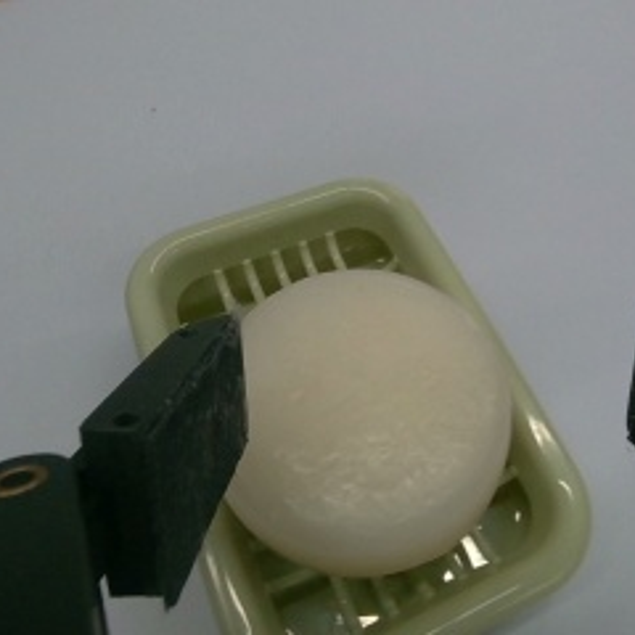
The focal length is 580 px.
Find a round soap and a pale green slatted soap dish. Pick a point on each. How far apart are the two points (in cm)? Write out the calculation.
Round soap: pixel (363, 482), depth ~ 11.1 cm
Pale green slatted soap dish: pixel (345, 226), depth ~ 17.3 cm
Offset across the image ~ 6.0 cm
Depth offset = 17.3 - 11.1 = 6.2 cm
Straight-line distance = sqrt(offset across the image**2 + depth offset**2) = sqrt(6.0**2 + 6.2**2) = 8.6 cm
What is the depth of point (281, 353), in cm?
12.2
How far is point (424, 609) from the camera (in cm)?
11.9
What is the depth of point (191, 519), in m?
0.075
